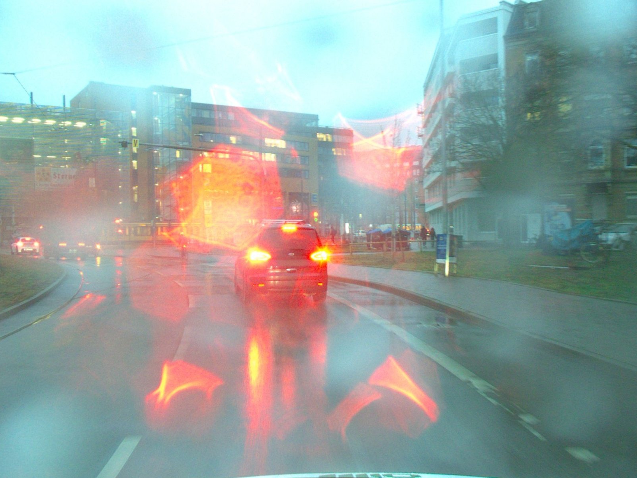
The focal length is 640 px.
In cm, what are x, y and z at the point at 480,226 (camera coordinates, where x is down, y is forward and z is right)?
(-99, 5530, 1403)

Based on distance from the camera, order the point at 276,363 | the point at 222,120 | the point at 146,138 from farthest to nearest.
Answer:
the point at 222,120 → the point at 146,138 → the point at 276,363

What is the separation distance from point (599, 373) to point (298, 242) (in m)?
7.10

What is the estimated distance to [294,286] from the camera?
43.5 feet

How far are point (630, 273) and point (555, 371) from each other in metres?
11.0

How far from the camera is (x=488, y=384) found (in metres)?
6.77

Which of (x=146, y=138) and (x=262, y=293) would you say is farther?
(x=146, y=138)

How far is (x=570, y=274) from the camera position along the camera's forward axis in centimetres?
1803

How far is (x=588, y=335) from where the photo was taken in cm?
910

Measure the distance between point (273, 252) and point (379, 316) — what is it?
255 centimetres

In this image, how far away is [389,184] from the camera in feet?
92.0

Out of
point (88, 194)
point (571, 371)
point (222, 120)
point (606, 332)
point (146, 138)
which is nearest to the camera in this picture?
point (571, 371)

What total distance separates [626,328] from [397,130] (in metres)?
19.5

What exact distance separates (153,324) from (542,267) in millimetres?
14529

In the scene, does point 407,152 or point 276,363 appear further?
point 407,152

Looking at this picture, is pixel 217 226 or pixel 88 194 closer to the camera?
pixel 217 226

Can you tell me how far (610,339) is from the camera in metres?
8.87

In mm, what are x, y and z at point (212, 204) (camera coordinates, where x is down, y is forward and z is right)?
(-2430, 47251, -7742)

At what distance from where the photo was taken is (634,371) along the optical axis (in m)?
7.09

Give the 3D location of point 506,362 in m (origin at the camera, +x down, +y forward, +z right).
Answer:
(1.47, 7.99, 2.35)

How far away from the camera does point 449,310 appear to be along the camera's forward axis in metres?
13.2

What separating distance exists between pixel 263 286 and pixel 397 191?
15.7 metres

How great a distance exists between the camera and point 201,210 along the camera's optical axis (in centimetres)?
4721
